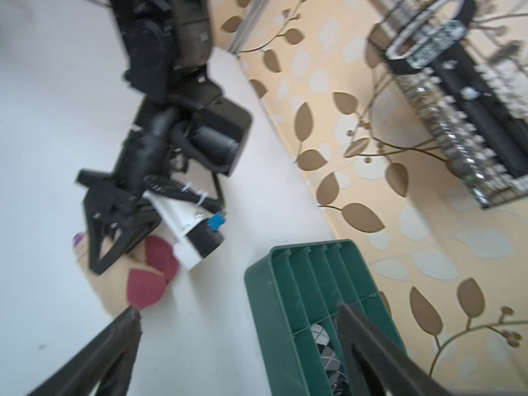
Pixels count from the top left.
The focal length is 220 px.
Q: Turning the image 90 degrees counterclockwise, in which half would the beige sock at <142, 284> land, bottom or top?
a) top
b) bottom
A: b) bottom
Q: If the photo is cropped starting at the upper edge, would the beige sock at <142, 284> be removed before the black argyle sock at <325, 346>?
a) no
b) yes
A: b) yes
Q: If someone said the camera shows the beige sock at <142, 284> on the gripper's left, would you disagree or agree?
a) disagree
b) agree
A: b) agree
